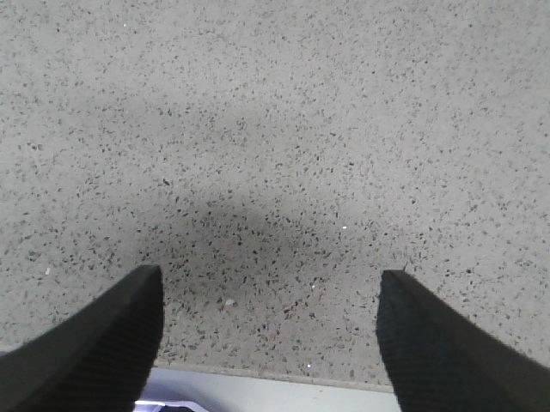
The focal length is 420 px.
Q: From this vantage point, how far off is the spot at pixel (x=88, y=361), in m? Return JSON.
A: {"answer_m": 0.075}
Q: Find the distance between the spot at pixel (x=251, y=25) and the camera. Use m. Return JSON.
A: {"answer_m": 0.310}
Q: What's the camera-distance offset of the spot at pixel (x=343, y=34) beyond the spot at pixel (x=445, y=257), in m? Return JSON.
A: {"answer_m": 0.055}
Q: Given 0.4 m, is the spot at pixel (x=390, y=399) nearer the camera than that? Return JSON.
A: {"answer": true}
Q: depth of the spot at pixel (x=274, y=49)
Use m. Return JSON.
A: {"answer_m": 0.303}
Q: Estimate how far the spot at pixel (x=242, y=26) lies from the spot at pixel (x=251, y=25) in the physical scene. Use m. Return JSON.
A: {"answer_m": 0.006}
